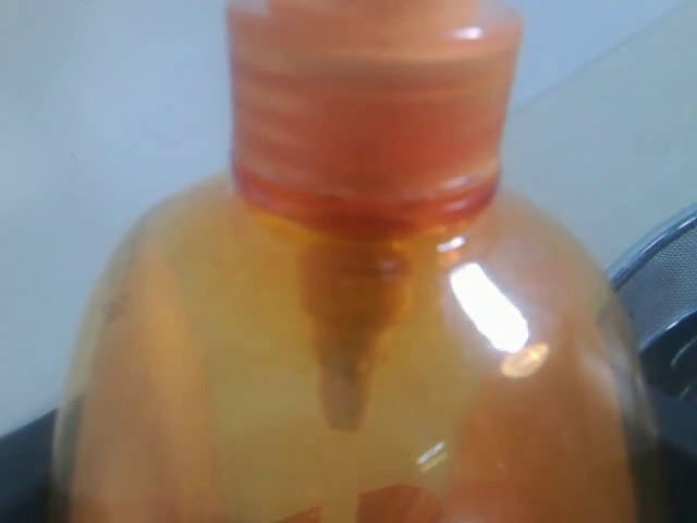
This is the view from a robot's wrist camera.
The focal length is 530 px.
[request] How much distance separates the camera from the spot at pixel (x=661, y=129) in cm? A rough figure will do.
[reply] 37
[request] Roughly how far is the spot at pixel (x=692, y=156) from the spot at pixel (x=695, y=235) in the actual scene in cm? A rough figure will do.
[reply] 18
[request] Please estimate how far the spot at pixel (x=533, y=109) lies from the spot at pixel (x=538, y=75). [cm] A rough figure will do.
[reply] 3
[request] I'm trying to figure out how much farther back the spot at pixel (x=533, y=109) is than the spot at pixel (x=695, y=235). Any idea in cm? A rough figure will do.
[reply] 29
